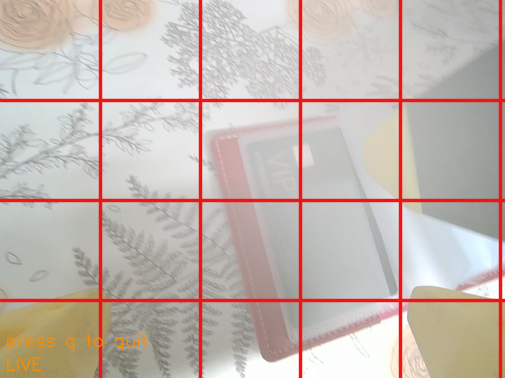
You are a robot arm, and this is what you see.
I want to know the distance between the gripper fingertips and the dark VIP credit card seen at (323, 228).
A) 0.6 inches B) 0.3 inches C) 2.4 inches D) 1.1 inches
C
